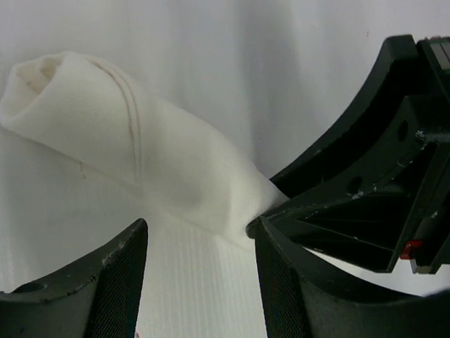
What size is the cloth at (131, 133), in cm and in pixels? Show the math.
Real span ≈ 15.3 cm
Edges: (11, 71), (271, 206)
Span in pixels = sqrt((271 - 11)^2 + (206 - 71)^2) = 293 px
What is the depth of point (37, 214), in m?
0.161
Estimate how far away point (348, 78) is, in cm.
31.3
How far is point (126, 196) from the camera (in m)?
0.186
